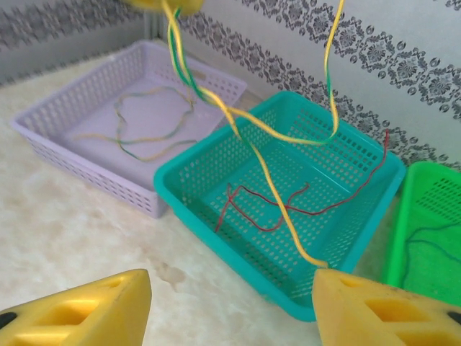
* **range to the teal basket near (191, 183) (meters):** 0.428
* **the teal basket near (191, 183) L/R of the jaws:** left
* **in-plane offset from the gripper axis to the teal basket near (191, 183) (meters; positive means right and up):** (-0.059, -0.124)
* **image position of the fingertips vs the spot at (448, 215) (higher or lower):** lower
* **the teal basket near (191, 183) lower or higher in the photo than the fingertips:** higher
